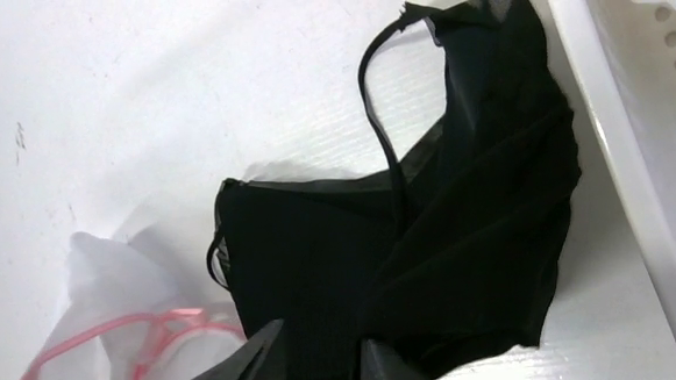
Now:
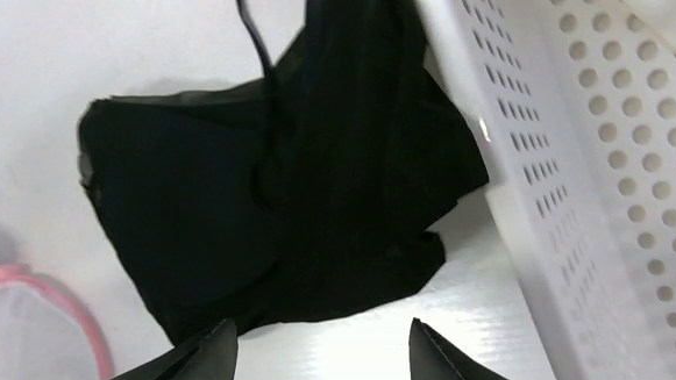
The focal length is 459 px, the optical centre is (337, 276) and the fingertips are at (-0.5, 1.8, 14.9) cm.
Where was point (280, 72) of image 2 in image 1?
[407, 166]
